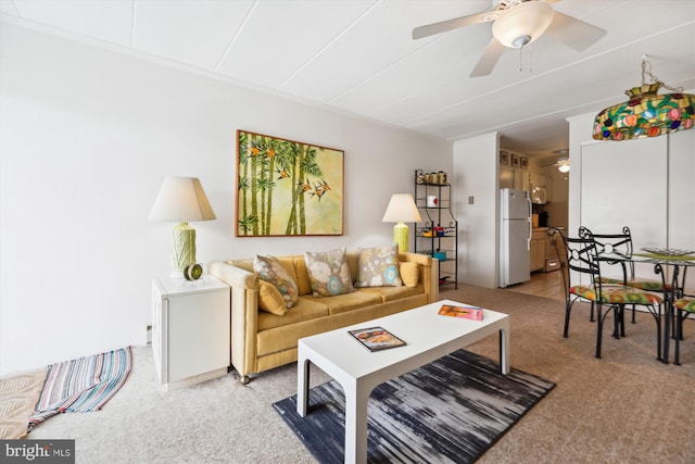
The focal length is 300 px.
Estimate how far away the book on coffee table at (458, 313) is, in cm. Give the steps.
Edges: (439, 308), (483, 314)
Real span ≈ 30.8 cm
Span in pixels = sqrt((483 - 439)^2 + (314 - 308)^2) = 44 px
Distance from the camera = focal length * real span / span in pixels = 300 * 30.8 / 44 = 210.0 cm
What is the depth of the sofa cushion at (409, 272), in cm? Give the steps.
Edges: (409, 261), (409, 287)
Real span ≈ 26.7 cm
Span in pixels = 287 - 261 = 26 px
Distance from the camera = focal length * real span / span in pixels = 300 * 26.7 / 26 = 308.1 cm
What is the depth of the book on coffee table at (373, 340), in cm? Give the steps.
Edges: (347, 332), (406, 345)
Real span ≈ 33.5 cm
Span in pixels = sqrt((406 - 347)^2 + (345 - 332)^2) = 60 px
Distance from the camera = focal length * real span / span in pixels = 300 * 33.5 / 60 = 167.5 cm
